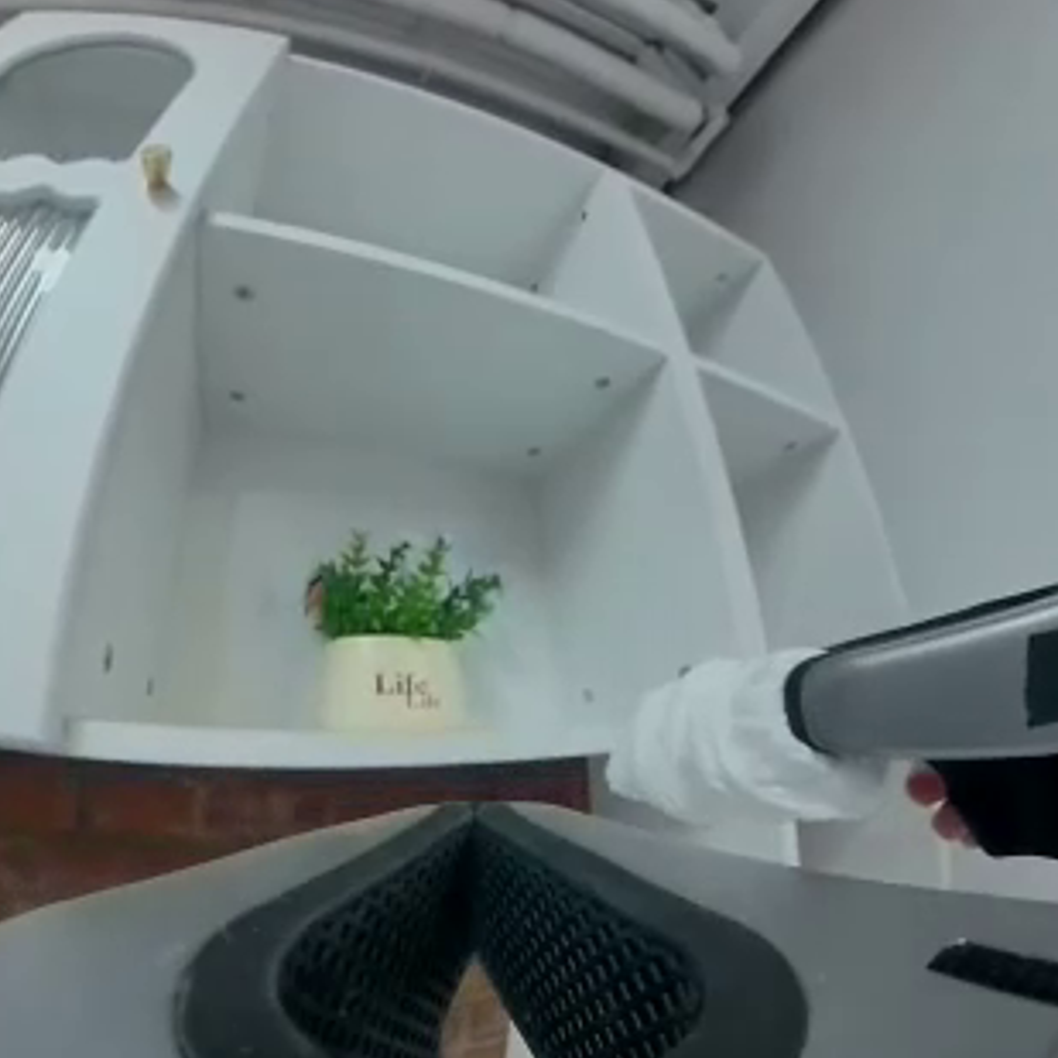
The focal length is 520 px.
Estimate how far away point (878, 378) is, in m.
0.798
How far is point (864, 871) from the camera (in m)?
0.441
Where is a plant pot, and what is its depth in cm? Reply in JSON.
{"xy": [381, 679], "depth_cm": 36.9}
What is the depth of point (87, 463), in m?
0.195
